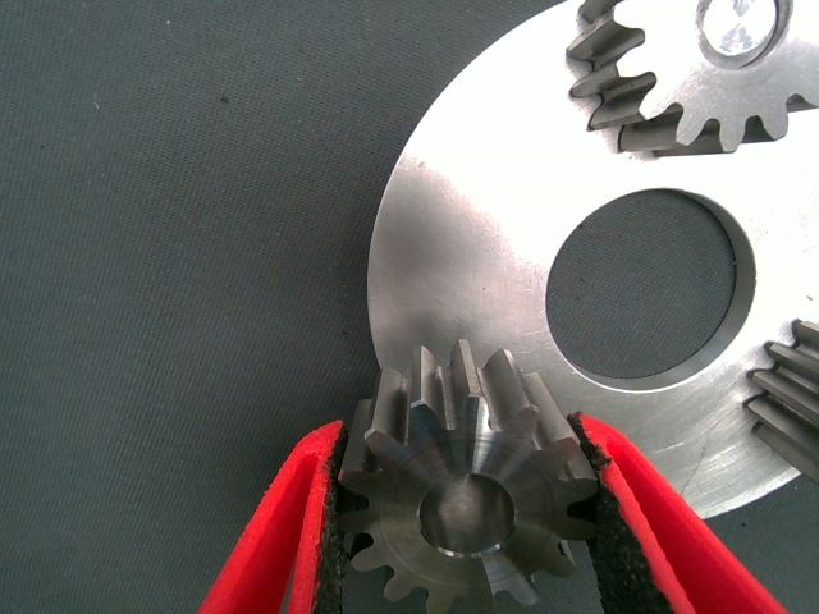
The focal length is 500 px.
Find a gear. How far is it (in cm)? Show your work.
Pixel: (470, 467)
Endpoints: (341, 483), (591, 469)
Span in the image = √((591 − 341)² + (483 − 469)²) = 250 px
Physical span ≈ 4.0 cm
Depth = focal length × physical span ÷ span in the image = 500 × 4.0 ÷ 250 = 8.0 cm
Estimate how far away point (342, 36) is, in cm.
10.6
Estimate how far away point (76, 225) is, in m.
0.116
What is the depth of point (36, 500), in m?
0.137
